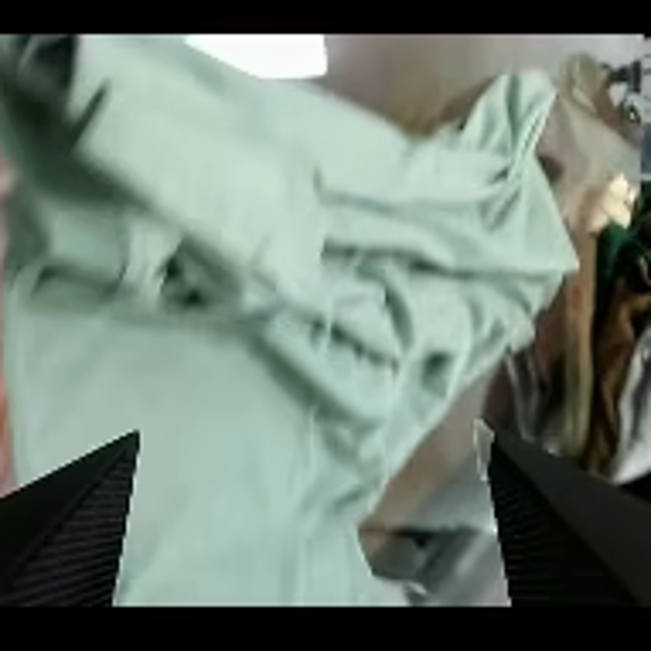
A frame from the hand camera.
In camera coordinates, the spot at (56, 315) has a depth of thirty-six centimetres.
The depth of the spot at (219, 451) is forty-five centimetres.
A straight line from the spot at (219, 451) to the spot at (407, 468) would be twenty-four centimetres long.
